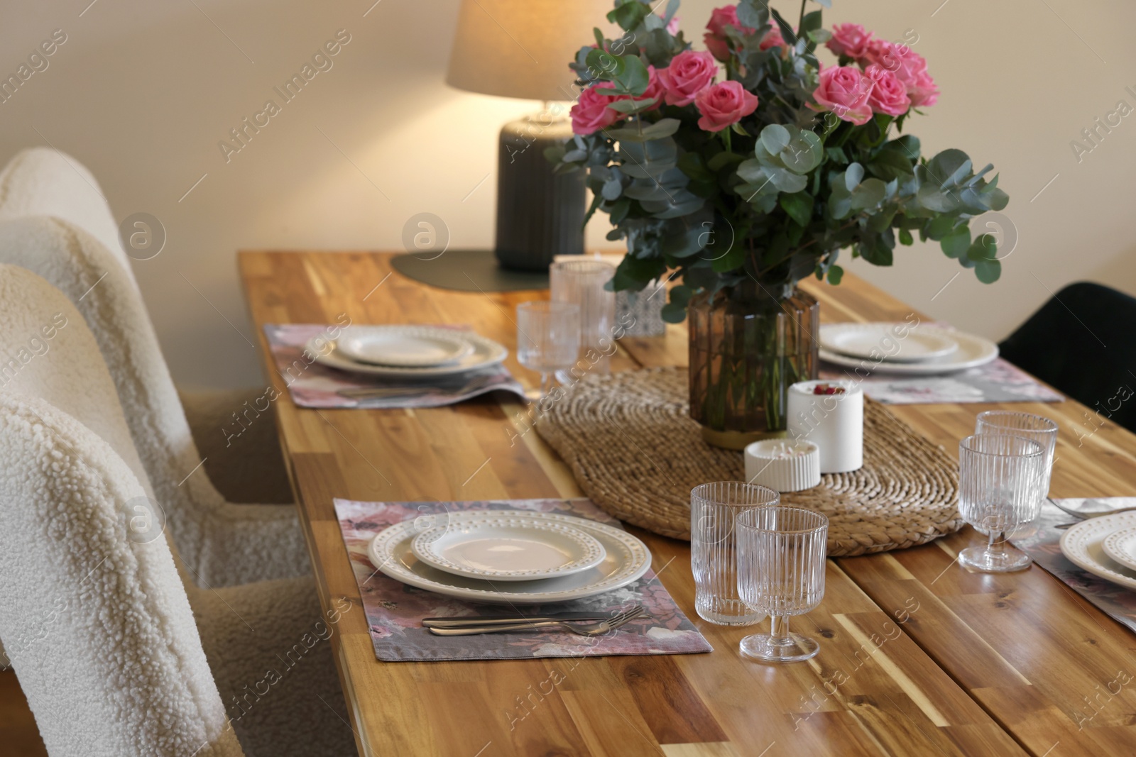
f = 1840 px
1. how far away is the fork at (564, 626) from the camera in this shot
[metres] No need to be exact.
Roughly 1.68 m.
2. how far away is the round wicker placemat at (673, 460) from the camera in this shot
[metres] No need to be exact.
Roughly 2.11 m.
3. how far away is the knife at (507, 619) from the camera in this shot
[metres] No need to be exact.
Roughly 1.69 m.
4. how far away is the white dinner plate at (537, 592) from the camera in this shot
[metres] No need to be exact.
Roughly 1.72 m.
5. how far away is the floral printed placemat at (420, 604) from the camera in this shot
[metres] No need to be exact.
Roughly 1.71 m.
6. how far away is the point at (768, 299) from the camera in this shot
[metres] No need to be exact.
Roughly 2.10 m.
